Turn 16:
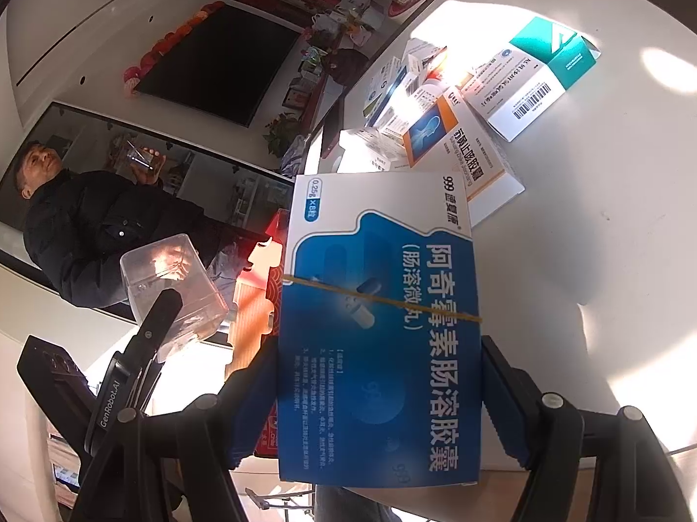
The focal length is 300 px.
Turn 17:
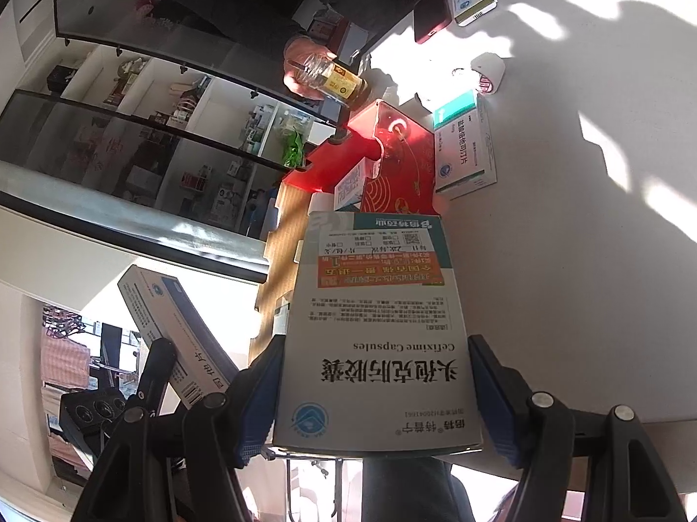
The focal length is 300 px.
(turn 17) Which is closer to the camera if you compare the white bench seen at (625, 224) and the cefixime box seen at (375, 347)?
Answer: the cefixime box
